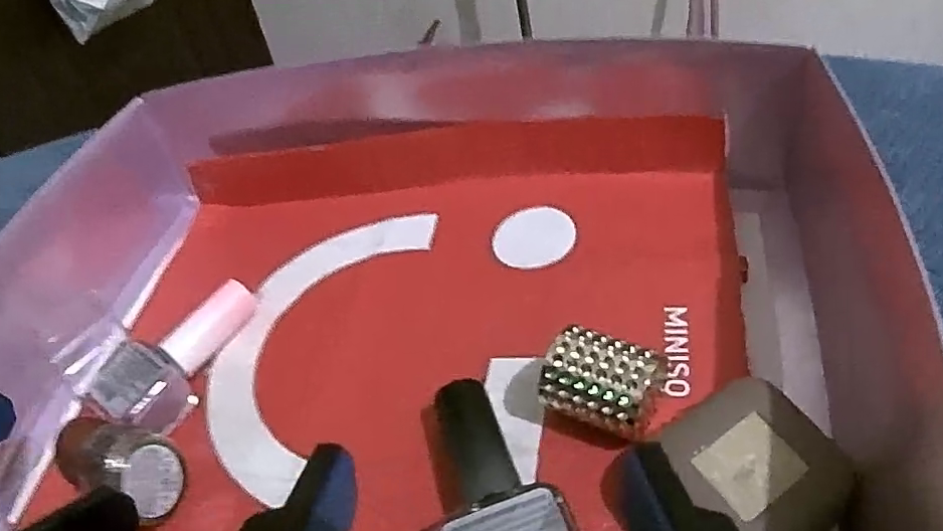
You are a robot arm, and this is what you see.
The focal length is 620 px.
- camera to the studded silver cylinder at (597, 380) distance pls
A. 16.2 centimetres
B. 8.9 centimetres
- A.
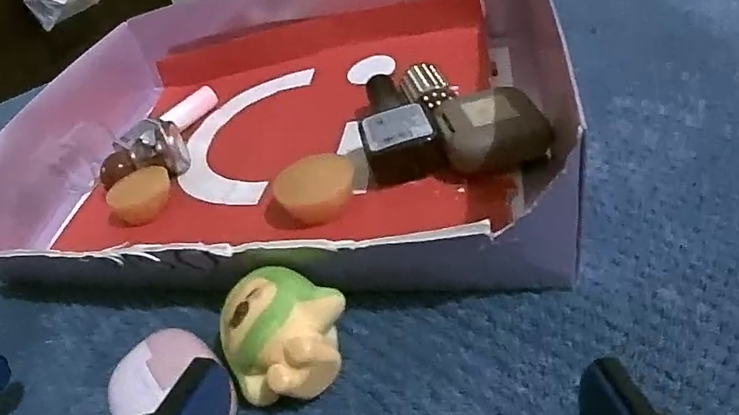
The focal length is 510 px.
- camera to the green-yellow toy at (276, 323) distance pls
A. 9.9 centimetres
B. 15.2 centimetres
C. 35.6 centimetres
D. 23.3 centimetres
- B.
